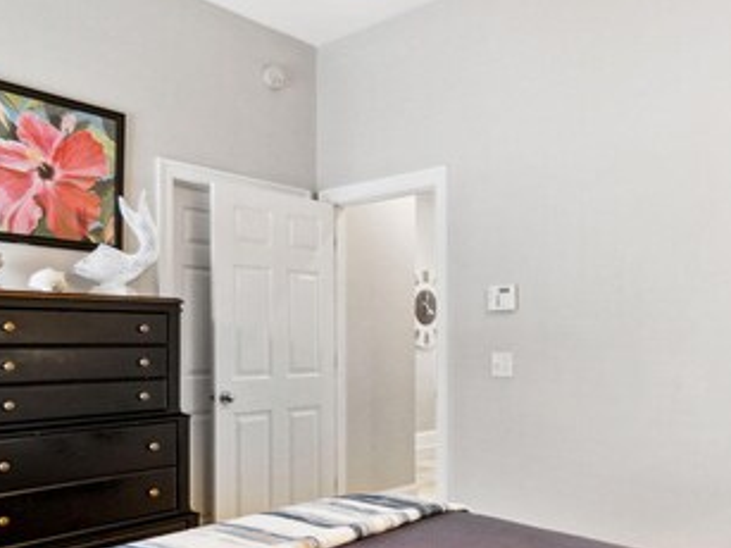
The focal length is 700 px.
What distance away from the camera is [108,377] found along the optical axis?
9.01 feet

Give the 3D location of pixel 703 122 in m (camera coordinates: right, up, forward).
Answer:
(1.34, 0.59, 2.72)

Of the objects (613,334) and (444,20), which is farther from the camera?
(444,20)

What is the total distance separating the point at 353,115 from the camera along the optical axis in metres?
4.08

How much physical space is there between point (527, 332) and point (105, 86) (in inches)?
87.3

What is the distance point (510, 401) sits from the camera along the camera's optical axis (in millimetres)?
3235

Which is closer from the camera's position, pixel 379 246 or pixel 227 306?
pixel 227 306

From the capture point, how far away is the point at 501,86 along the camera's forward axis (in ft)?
11.2

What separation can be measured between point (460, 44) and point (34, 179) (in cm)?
207

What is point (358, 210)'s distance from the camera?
4667mm

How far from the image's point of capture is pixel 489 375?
333cm

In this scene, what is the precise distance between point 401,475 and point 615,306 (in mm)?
2349

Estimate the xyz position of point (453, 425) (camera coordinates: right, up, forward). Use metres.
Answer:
(0.45, -0.76, 3.44)

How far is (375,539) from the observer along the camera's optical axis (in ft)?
5.59

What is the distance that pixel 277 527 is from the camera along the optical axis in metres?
1.73

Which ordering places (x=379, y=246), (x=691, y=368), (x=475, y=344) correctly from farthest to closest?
1. (x=379, y=246)
2. (x=475, y=344)
3. (x=691, y=368)

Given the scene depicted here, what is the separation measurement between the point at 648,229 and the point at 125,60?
2481 mm

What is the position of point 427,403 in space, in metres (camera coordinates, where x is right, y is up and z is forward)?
(0.64, -1.30, 6.84)

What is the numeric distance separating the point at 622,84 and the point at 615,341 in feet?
3.59

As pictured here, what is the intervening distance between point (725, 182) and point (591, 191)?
561 millimetres

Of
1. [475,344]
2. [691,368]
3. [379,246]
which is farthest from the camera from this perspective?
[379,246]

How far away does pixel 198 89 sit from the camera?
12.2 ft

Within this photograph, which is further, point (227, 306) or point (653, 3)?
point (227, 306)
